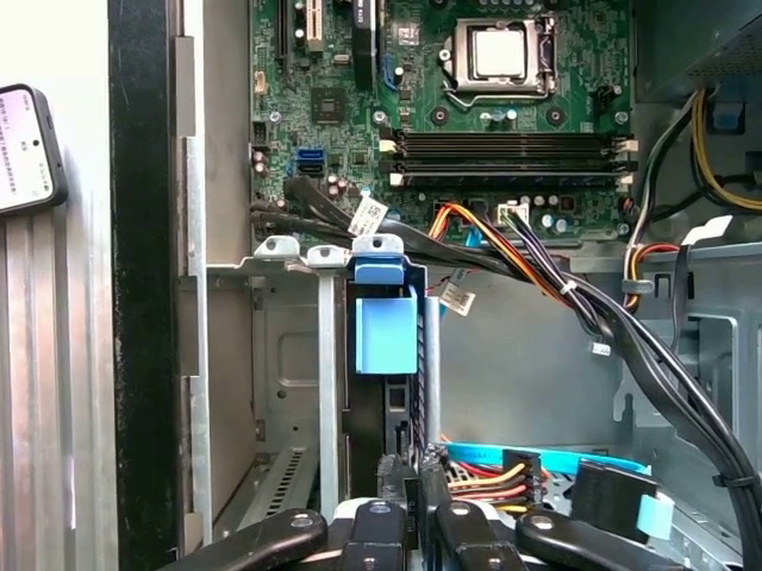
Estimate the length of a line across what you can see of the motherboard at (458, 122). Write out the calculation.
Real size ≈ 24.1 cm
Endpoints: (251, 122), (629, 122)
Size in pixels = 629 - 251 = 378 px
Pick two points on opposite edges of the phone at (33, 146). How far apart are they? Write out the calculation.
Real size ≈ 7.8 cm
Endpoints: (33, 88), (33, 211)
Size in pixels = 211 - 88 = 123 px
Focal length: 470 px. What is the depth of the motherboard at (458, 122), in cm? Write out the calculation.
Depth = focal length × real size / size in pixels = 470 × 24.1 / 378 = 30.0 cm
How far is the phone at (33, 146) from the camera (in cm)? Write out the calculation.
Depth = focal length × real size / size in pixels = 470 × 7.8 / 123 = 29.8 cm
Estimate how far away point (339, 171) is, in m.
0.298
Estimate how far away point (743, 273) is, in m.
0.212
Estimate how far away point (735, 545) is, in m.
0.213
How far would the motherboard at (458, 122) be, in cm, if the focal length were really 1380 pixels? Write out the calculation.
Depth = focal length × real size / size in pixels = 1380 × 24.1 / 378 = 88.0 cm
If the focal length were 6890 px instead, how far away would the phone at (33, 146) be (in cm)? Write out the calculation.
Depth = focal length × real size / size in pixels = 6890 × 7.8 / 123 = 436.9 cm
